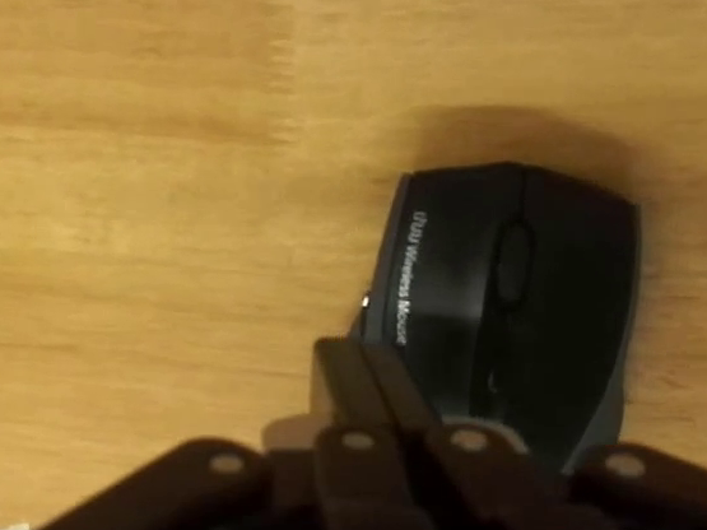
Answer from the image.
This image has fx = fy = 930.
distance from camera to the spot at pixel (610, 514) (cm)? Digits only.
12.1

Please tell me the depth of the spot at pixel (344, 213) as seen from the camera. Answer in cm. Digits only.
24.2

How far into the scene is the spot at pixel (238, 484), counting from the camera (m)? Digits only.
0.114

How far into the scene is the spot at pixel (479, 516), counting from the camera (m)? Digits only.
0.111

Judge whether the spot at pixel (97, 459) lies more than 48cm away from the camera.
no

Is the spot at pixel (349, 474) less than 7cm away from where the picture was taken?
no

